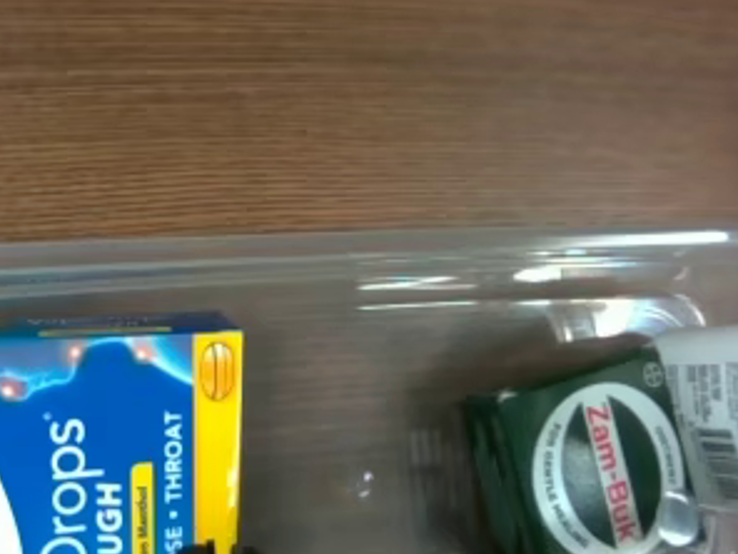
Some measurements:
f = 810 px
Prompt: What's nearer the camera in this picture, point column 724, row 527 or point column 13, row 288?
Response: point column 13, row 288

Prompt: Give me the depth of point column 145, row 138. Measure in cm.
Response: 24.5 cm

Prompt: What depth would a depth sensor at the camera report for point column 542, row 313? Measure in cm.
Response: 29.7 cm

